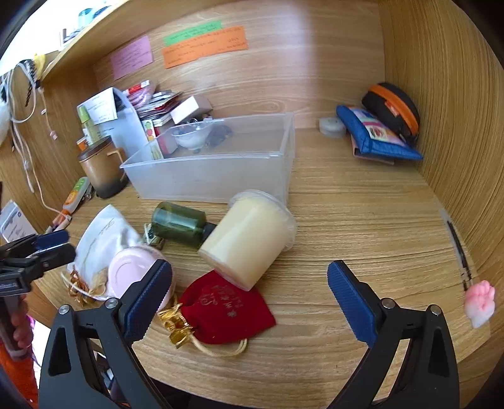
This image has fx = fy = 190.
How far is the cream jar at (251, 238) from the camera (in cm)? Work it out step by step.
True size ~ 5.3 cm
Edge pixels: (224, 216), (275, 259)
Size in pixels = sqrt((275 - 224)**2 + (259 - 216)**2) = 67 px
Distance from the camera = focal length * true size / size in pixels = 190 * 5.3 / 67 = 15.0 cm
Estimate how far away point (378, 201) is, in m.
0.219
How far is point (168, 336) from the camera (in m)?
0.134
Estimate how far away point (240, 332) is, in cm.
12.7
